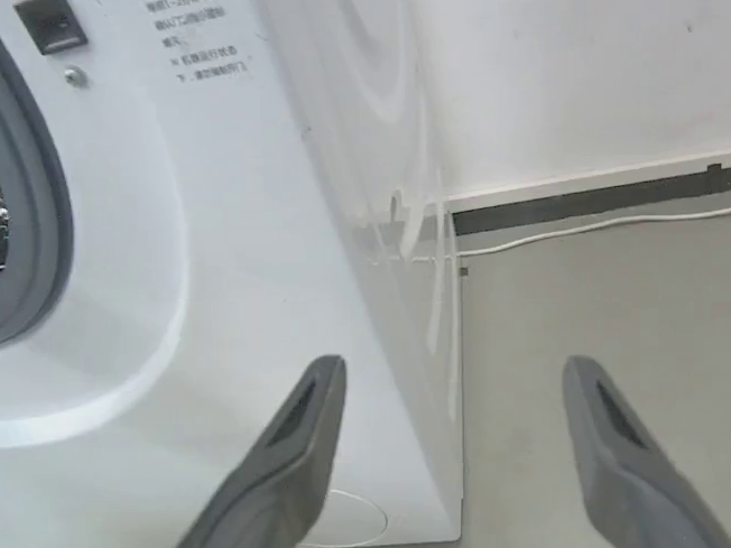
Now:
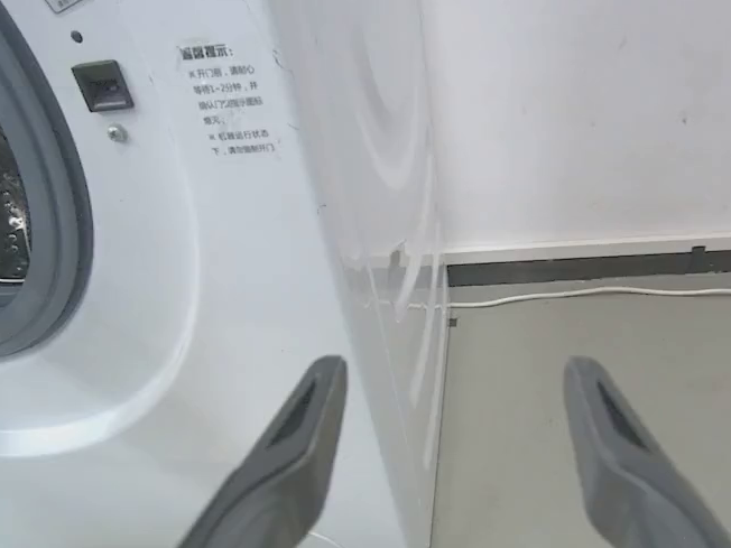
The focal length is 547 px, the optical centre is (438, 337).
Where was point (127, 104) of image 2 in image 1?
[80, 41]
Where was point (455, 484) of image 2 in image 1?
[483, 433]
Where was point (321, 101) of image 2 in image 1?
[291, 10]
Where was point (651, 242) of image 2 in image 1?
[664, 164]
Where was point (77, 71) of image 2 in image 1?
[21, 9]
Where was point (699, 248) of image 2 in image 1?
[714, 166]
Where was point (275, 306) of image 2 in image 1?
[270, 252]
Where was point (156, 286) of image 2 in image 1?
[143, 247]
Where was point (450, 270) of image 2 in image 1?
[455, 218]
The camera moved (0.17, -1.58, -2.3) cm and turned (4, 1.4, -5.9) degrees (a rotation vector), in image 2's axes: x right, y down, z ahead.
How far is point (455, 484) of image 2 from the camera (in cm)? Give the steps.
Same point in image 1: (483, 433)
Lens distortion: small
Without the rotation = (483, 433) rotated by (-4, -1.4, 5.9) degrees = (458, 476)
Shift in y = 476 - 484 = -8 px, too small to triangulate
Estimated depth ~ 63.4 cm
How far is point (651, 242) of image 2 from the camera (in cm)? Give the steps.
Same point in image 1: (664, 164)
Lens distortion: small
Without the rotation = (664, 164) rotated by (-4, -1.4, 5.9) degrees = (659, 229)
Shift in y = 229 - 242 = -13 px
Pixels from centre = 229 - 337 = -108 px
Depth = (focal length * move down - pixels from centre * move ahead) / shift = (547 * (-1.58) - (-108) * (-2.3)) / (-13) = (-864.26 - 248.4) / (-13) = -1112.66 / (-13) = 85.6 cm
